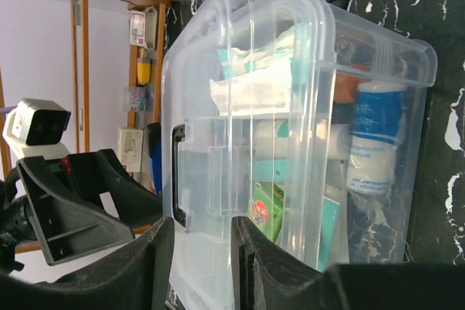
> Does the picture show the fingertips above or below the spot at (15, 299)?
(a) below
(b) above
(b) above
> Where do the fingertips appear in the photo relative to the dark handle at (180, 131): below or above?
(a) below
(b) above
(a) below
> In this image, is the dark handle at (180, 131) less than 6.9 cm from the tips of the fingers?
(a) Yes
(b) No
(b) No
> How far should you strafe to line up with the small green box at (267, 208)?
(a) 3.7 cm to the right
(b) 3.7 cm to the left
(a) 3.7 cm to the right
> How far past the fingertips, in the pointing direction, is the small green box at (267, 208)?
2.1 cm
